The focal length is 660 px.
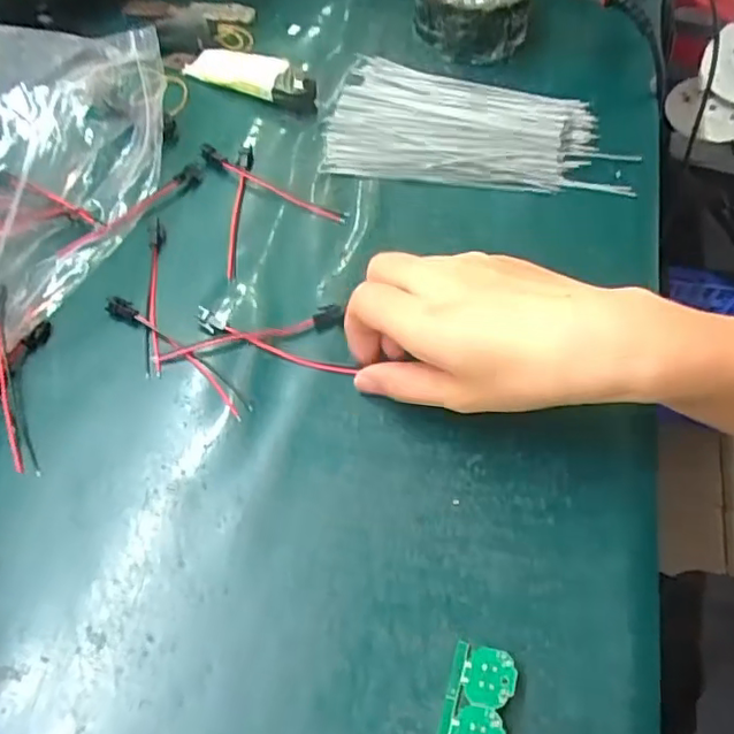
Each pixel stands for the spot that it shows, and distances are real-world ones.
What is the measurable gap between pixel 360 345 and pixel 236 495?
9.3cm

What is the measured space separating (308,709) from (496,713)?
74 millimetres

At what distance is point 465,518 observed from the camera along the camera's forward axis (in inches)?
11.96

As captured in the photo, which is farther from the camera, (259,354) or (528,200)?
(528,200)

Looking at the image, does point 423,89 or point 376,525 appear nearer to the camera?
point 376,525

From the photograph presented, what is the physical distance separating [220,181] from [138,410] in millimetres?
164

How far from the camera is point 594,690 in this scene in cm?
26.7

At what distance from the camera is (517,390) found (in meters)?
0.275

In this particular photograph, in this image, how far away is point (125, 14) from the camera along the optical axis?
0.482m

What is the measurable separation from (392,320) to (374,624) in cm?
13.0

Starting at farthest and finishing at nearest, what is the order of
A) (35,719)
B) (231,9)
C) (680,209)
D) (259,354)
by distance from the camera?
(680,209) → (231,9) → (259,354) → (35,719)

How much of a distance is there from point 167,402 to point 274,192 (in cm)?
14.7

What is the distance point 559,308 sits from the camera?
27.1 centimetres

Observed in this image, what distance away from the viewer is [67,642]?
0.900 feet

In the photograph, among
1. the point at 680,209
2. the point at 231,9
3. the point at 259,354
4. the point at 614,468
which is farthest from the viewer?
the point at 680,209

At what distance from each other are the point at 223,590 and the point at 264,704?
49mm

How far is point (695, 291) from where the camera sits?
2.635 feet

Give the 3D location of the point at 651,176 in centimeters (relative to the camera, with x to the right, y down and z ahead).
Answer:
(18.0, -12.0, 41.7)

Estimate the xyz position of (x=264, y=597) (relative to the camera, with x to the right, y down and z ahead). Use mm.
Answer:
(-44, 100, 286)

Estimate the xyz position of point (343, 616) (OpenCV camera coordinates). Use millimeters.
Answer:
(-10, 106, 281)

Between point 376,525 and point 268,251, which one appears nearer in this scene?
point 376,525

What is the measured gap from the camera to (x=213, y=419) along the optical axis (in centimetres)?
32.6

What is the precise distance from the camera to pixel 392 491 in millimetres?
311
